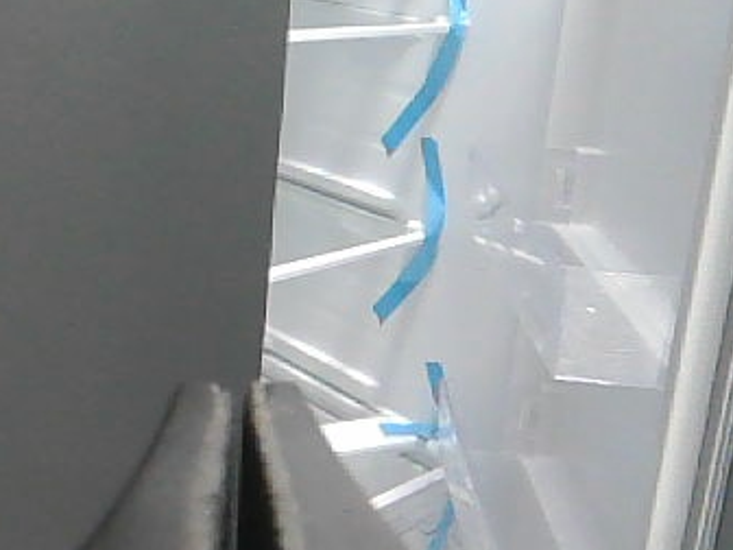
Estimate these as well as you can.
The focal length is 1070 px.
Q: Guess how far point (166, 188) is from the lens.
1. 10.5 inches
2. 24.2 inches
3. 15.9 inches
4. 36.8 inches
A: 2.
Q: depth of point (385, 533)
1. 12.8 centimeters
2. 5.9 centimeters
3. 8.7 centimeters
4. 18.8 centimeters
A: 3.
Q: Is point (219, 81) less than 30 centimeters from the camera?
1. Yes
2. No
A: 2.
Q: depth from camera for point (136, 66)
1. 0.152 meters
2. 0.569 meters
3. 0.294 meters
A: 2.
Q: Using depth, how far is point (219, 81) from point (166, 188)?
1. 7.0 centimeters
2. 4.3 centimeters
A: 1.
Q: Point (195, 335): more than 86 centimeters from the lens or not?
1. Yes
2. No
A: 2.
